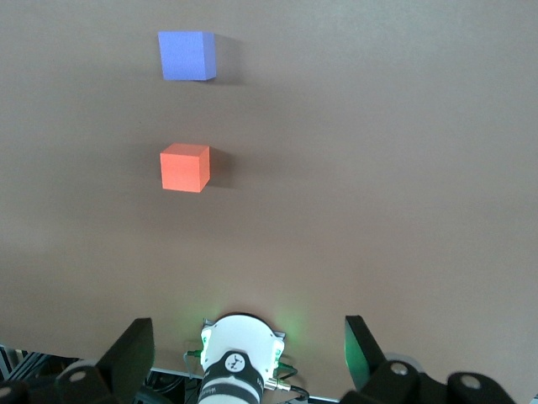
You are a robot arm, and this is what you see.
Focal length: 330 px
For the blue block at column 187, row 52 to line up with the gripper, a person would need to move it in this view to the right.
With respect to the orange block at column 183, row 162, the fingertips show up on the right side of the frame.
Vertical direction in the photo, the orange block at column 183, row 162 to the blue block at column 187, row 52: up.
